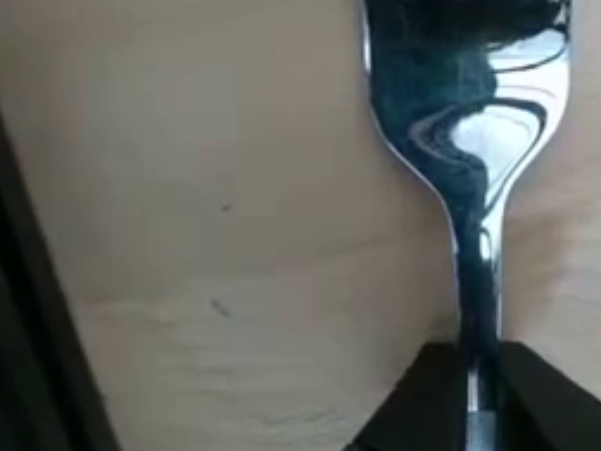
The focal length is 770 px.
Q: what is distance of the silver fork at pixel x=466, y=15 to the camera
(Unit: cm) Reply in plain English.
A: 9.4 centimeters.
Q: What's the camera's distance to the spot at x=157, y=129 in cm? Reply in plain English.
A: About 10.3 centimeters from the camera.
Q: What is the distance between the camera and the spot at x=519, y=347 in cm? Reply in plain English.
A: 10.0 centimeters or so.
